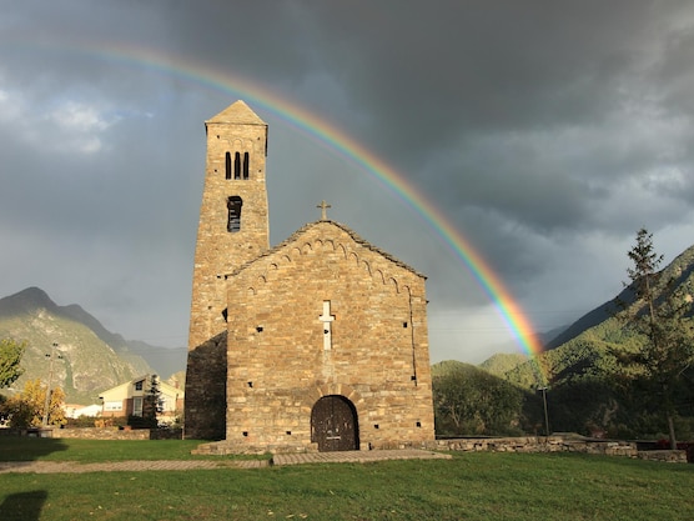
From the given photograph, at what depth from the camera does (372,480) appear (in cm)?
1160

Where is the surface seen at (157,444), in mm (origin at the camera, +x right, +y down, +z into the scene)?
(-9705, 9424, 26288)

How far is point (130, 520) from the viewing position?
8118mm

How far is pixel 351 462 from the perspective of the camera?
47.6 ft

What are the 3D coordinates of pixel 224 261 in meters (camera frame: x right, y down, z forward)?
(-8.05, 0.09, 33.50)

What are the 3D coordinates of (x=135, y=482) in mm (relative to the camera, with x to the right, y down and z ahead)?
(-4869, 5117, 11792)

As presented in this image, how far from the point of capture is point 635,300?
24.1 m

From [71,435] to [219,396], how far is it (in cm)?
1285

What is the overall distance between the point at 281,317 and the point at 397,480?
10.6 metres

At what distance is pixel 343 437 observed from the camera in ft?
66.3

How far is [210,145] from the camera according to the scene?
37.3 metres

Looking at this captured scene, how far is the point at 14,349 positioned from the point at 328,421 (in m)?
39.6

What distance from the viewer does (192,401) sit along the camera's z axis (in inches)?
1240

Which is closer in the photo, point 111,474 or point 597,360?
point 111,474

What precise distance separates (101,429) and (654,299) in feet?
113

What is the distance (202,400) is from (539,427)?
37.3 metres

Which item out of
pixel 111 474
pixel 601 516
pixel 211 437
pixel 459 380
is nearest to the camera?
pixel 601 516

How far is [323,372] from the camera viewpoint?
2054cm

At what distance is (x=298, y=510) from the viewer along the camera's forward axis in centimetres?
863

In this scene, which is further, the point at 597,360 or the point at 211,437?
the point at 597,360

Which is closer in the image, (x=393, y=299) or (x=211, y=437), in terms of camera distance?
(x=393, y=299)

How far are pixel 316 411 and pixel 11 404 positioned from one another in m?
60.4

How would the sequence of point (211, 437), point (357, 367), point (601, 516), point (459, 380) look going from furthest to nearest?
1. point (459, 380)
2. point (211, 437)
3. point (357, 367)
4. point (601, 516)
